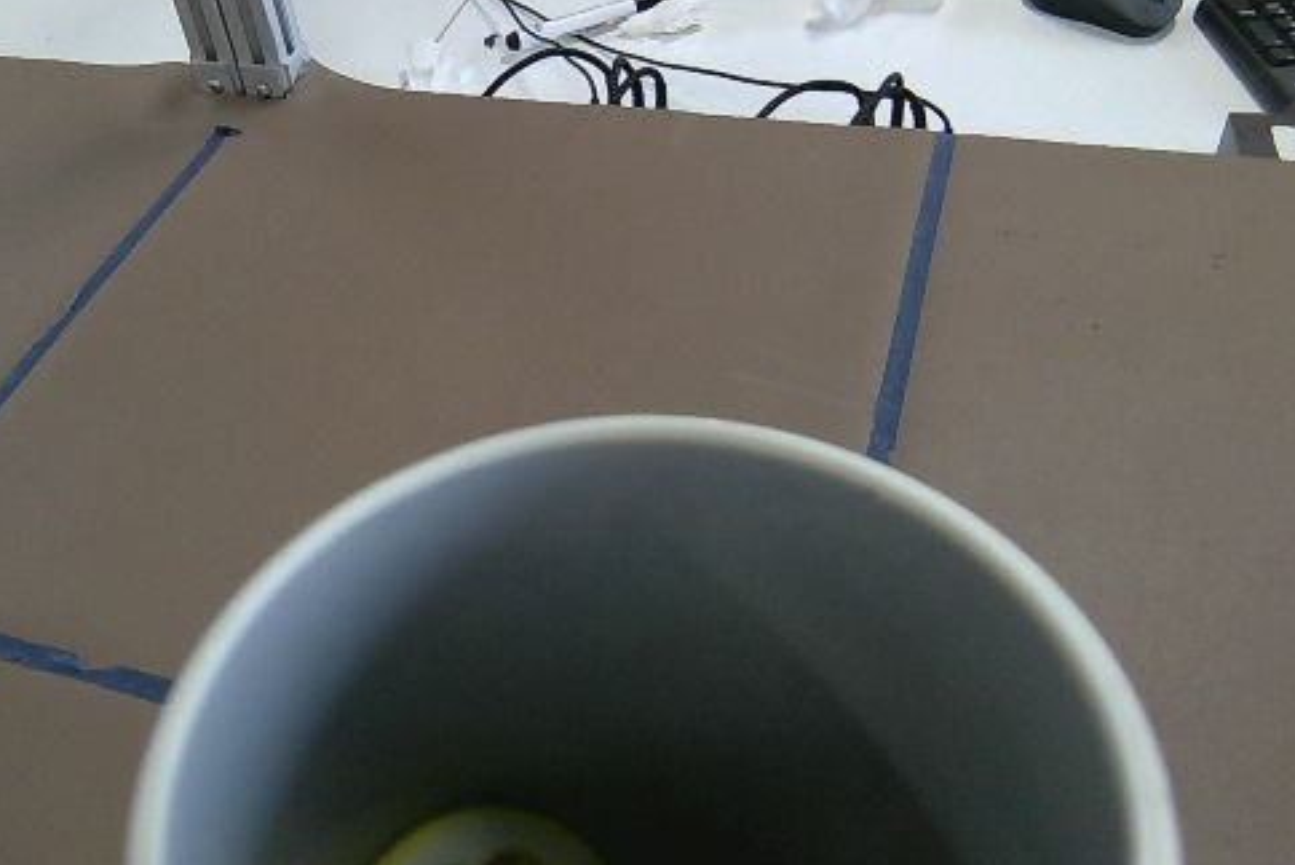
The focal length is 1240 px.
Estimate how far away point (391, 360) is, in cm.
57.3
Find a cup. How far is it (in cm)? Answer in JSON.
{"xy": [721, 646], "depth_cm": 14.8}
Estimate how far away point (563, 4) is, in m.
0.988
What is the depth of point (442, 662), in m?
0.146
